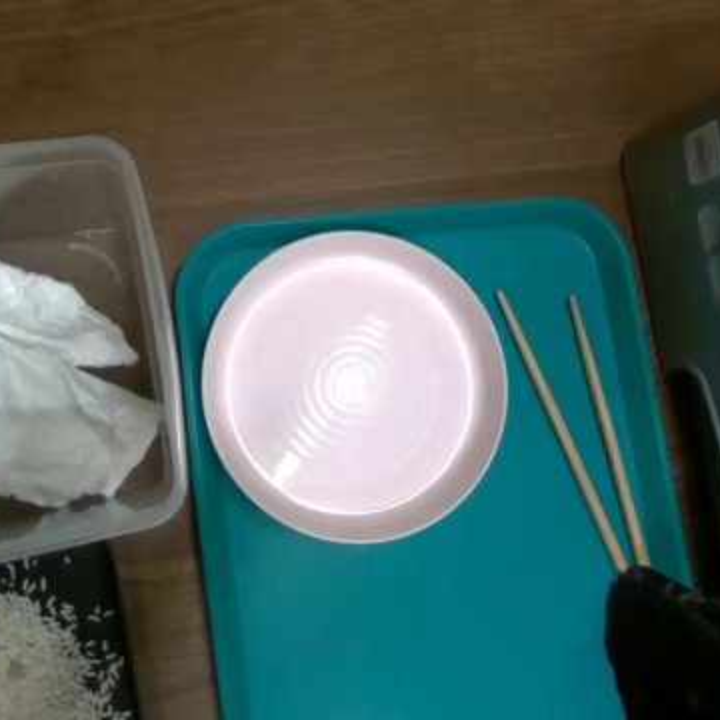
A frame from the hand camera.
left/right distance from the fingertips to the thin wooden chopstick at (581, 327)
=> 19.1 cm to the right
From the wrist camera view, how far is the plate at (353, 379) from the fingertips?
=> about 31.2 cm
How far ahead along the tool axis is the thin wooden chopstick at (581, 327) from the TCP?
=> about 33.5 cm
